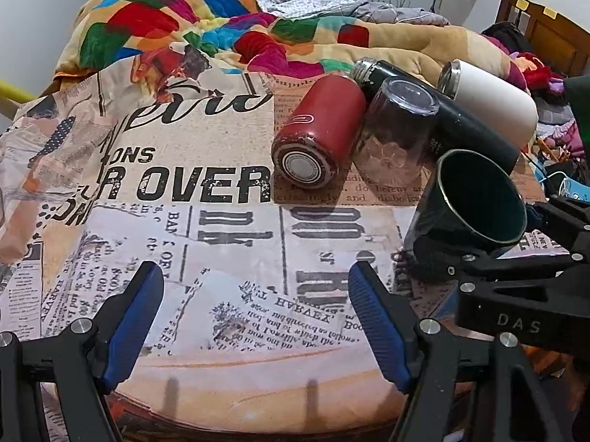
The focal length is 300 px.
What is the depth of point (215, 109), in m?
0.335
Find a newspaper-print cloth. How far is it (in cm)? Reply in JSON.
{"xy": [256, 373], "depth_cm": 16.1}
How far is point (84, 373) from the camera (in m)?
0.053
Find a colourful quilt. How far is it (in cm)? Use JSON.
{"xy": [138, 17], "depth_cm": 58.7}
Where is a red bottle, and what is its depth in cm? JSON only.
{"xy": [310, 148], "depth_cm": 21.4}
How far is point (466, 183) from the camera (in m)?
0.169
